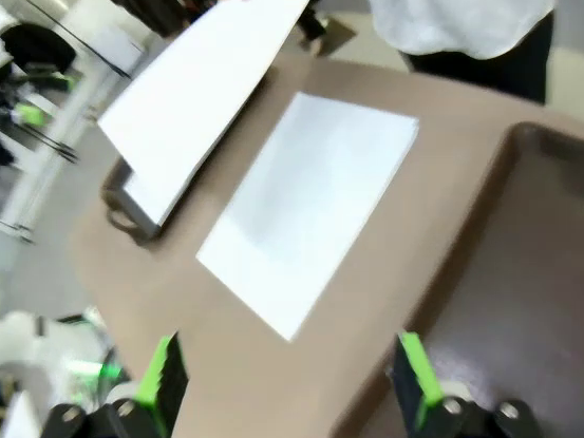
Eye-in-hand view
Along the viewing direction, how far away is the surface at [175, 232]? 60.6 cm
Pick the nearer of the surface at [147, 300] and the surface at [49, 195]. the surface at [147, 300]
I'd like to know the distance between the surface at [315, 7] and the surface at [175, 232]. 217.6 cm
Is the surface at [315, 7] more remote from the camera than the surface at [338, 143]? yep
The surface at [364, 210] closer than the surface at [162, 410]? nope
